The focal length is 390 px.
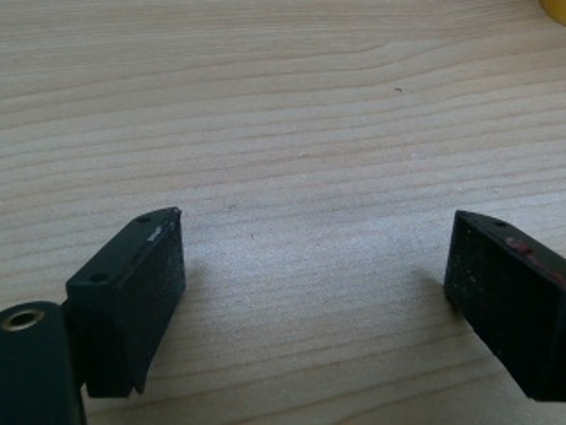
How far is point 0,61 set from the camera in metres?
0.145

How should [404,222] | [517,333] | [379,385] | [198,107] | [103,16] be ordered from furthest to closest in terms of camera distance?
[103,16], [198,107], [404,222], [379,385], [517,333]

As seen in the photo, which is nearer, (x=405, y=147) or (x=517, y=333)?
(x=517, y=333)

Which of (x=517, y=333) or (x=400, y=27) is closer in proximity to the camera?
(x=517, y=333)

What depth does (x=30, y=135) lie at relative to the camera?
127mm

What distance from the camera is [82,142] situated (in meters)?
0.127

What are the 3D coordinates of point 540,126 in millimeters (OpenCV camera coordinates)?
(90, -30, 134)

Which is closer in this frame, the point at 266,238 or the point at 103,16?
the point at 266,238

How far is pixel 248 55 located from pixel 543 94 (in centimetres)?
11.1

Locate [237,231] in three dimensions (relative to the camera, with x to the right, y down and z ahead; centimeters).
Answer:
(-1.3, 0.5, 11.2)

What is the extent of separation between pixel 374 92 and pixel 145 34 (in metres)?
0.094

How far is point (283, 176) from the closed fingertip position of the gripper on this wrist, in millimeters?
22

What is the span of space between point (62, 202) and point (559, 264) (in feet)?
0.412

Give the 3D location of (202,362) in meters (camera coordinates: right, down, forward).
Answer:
(-0.020, 0.037, 0.094)

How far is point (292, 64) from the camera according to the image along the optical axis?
14.7 centimetres

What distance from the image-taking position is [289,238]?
0.111 metres

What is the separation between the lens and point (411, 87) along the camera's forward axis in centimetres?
14.2

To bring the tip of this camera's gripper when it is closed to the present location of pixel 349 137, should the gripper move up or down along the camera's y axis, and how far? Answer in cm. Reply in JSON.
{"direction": "up", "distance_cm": 3.3}

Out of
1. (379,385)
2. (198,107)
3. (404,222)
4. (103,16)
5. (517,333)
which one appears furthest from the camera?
(103,16)

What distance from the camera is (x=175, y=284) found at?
8.8 cm

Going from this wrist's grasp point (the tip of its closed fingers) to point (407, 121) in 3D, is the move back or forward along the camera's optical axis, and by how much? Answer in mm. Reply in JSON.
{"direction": "forward", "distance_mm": 20}

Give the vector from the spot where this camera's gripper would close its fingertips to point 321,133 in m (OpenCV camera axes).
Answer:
(0.004, -0.034, 0.017)

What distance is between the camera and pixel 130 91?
138mm

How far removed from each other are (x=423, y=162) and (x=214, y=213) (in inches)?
2.71

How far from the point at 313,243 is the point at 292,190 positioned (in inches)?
0.74

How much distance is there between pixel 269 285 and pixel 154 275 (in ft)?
0.123

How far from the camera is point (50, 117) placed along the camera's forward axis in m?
0.132
